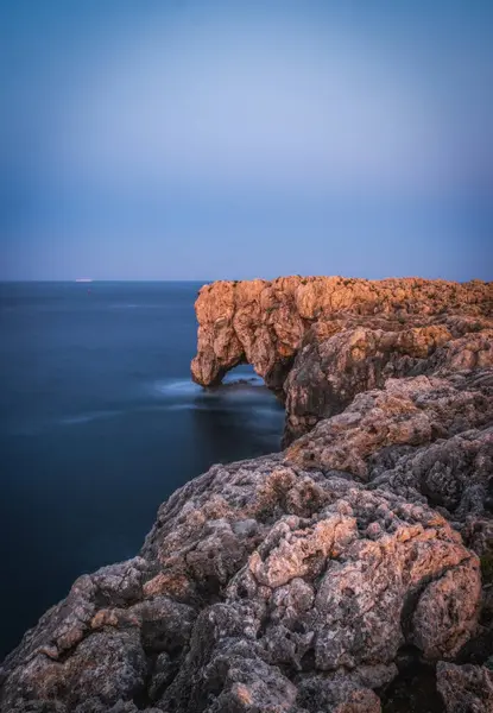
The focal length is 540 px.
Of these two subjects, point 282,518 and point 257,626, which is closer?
point 257,626

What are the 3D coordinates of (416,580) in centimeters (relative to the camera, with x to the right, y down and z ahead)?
(234, 309, 742)

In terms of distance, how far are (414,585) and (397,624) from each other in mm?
595

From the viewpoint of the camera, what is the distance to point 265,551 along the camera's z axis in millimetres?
8078

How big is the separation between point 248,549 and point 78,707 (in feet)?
10.5

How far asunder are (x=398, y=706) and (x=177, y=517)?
5.27 metres

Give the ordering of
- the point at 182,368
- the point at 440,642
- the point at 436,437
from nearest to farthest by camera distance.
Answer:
the point at 440,642 → the point at 436,437 → the point at 182,368

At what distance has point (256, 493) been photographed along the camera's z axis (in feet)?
34.0

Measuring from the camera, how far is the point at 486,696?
593 centimetres

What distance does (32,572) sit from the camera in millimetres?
23188

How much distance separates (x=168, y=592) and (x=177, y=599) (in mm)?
219

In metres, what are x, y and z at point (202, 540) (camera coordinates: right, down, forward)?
(-0.74, 3.08, 9.02)

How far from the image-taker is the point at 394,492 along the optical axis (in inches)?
408

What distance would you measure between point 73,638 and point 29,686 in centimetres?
75

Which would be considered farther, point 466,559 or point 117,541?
point 117,541

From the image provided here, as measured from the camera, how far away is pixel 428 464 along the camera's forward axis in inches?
427

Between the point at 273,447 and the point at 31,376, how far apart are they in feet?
112

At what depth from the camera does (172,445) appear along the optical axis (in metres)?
38.6

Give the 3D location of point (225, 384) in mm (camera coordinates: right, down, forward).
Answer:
(-2185, 2853, 54938)

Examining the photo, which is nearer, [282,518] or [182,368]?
[282,518]

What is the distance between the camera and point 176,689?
6617mm

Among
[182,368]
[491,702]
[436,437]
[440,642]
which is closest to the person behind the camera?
[491,702]

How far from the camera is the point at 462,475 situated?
33.3 ft
